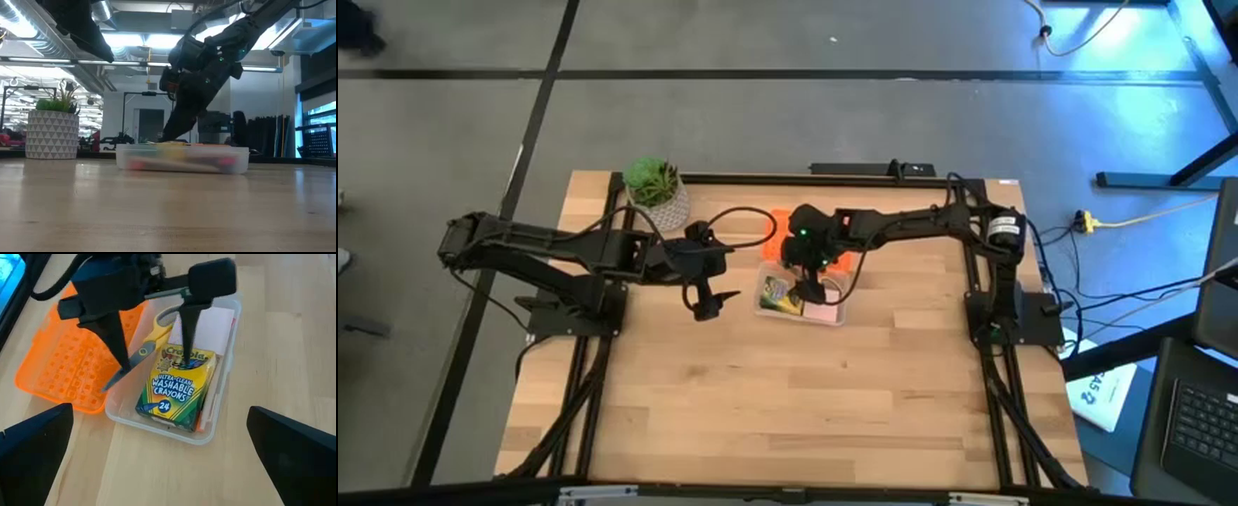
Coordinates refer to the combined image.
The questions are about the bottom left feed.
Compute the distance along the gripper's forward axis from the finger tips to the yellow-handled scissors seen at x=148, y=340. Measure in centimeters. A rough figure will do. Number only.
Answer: 23
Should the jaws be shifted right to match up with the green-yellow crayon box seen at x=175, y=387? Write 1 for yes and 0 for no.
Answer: 1
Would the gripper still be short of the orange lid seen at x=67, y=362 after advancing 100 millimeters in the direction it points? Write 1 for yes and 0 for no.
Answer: 1
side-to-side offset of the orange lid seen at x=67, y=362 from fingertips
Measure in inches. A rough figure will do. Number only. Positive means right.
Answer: -5
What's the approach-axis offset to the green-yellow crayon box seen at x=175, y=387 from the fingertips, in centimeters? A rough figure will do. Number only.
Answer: 17
